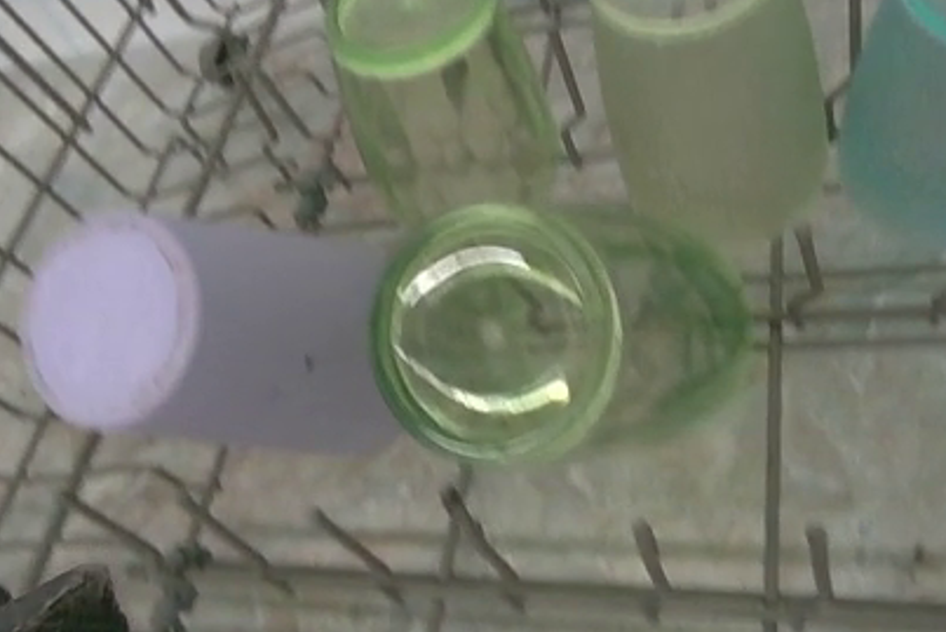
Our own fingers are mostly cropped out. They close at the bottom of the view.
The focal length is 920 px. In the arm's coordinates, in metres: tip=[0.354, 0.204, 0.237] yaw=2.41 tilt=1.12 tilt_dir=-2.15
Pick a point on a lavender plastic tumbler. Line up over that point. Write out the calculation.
Lavender plastic tumbler: at (212, 332)
Spot straight below the gripper: below the image
Error right in the image ≈ -0.123 m
Error up in the image ≈ 0.109 m
Image right, in the arm's axes = (cos(yaw), sin(yaw)) = (cos(2.41), sin(2.41)) = (-0.744, 0.668)
Image up, in the arm's axes = (-sin(yaw), cos(yaw)) = (-0.668, -0.744)
Move = error right · image right + error up · image up = -0.123 · (-0.744, 0.668) + 0.109 · (-0.668, -0.744) = (0.019, -0.163) m
Goal = tip + move = (0.354, 0.204) + (0.019, -0.163) = (0.373, 0.041) m
Length of the move = √(0.019² + (-0.163)²) = 0.164 m
Lined up before moving (within 0.02 m)? 0.164 ≥ 0.02, so no
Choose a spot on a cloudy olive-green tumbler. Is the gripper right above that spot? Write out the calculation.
Cloudy olive-green tumbler: at (705, 45)
Spot straight below the gripper: below the image
Error right in the image ≈ 0.017 m
Error up in the image ≈ 0.180 m
Image right, in the arm's axes = (cos(yaw), sin(yaw)) = (cos(2.41), sin(2.41)) = (-0.744, 0.668)
Image up, in the arm's axes = (-sin(yaw), cos(yaw)) = (-0.668, -0.744)
Move = error right · image right + error up · image up = 0.017 · (-0.744, 0.668) + 0.180 · (-0.668, -0.744) = (-0.133, -0.123) m
Goal = tip + move = (0.354, 0.204) + (-0.133, -0.123) = (0.221, 0.081) m
Length of the move = √((-0.133)² + (-0.123)²) = 0.181 m
Lined up (within 0.02 m)? 0.181 ≥ 0.02, so no
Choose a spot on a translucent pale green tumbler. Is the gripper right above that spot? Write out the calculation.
Translucent pale green tumbler: at (505, 332)
Spot straight below the gripper: below the image
Error right in the image ≈ -0.040 m
Error up in the image ≈ 0.093 m
Image right, in the arm's axes = (cos(yaw), sin(yaw)) = (cos(2.41), sin(2.41)) = (-0.744, 0.668)
Image up, in the arm's axes = (-sin(yaw), cos(yaw)) = (-0.668, -0.744)
Move = error right · image right + error up · image up = -0.040 · (-0.744, 0.668) + 0.093 · (-0.668, -0.744) = (-0.032, -0.096) m
Goal = tip + move = (0.354, 0.204) + (-0.032, -0.096) = (0.322, 0.108) m
Length of the move = √((-0.032)² + (-0.096)²) = 0.101 m
Lined up (within 0.02 m)? 0.101 ≥ 0.02, so no
